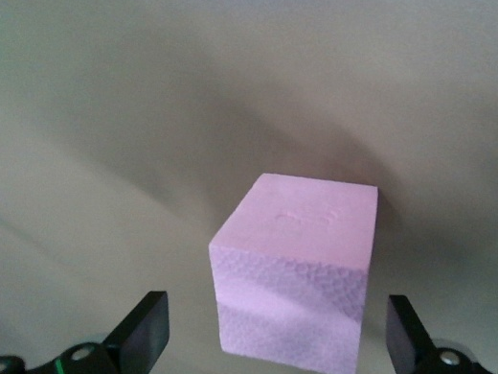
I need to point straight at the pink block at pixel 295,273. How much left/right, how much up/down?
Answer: right 8 millimetres, up 29 millimetres
